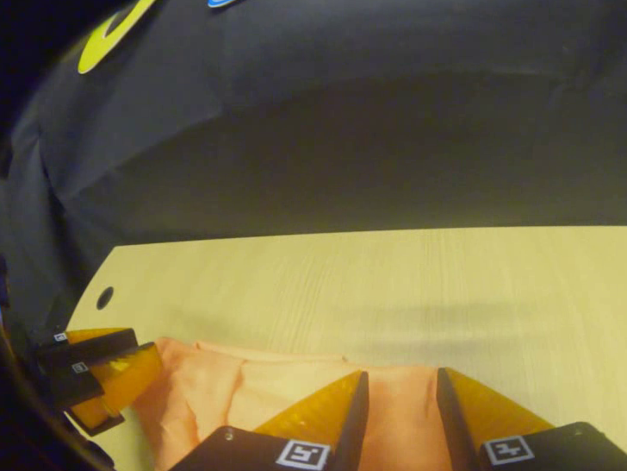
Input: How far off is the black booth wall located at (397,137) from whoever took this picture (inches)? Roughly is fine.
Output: That's 9 inches.
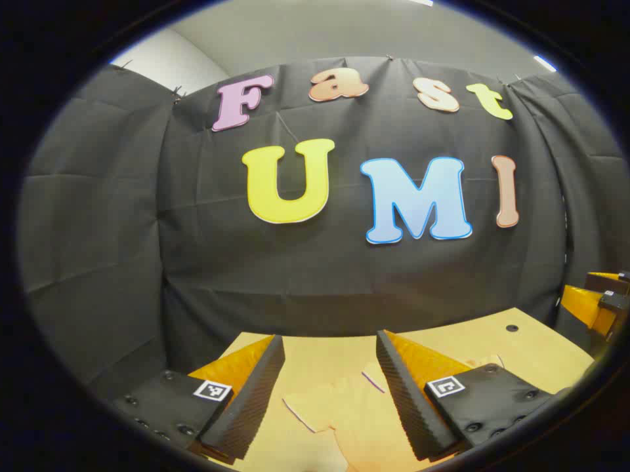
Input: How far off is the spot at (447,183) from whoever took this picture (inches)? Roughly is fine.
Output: That's 23 inches.
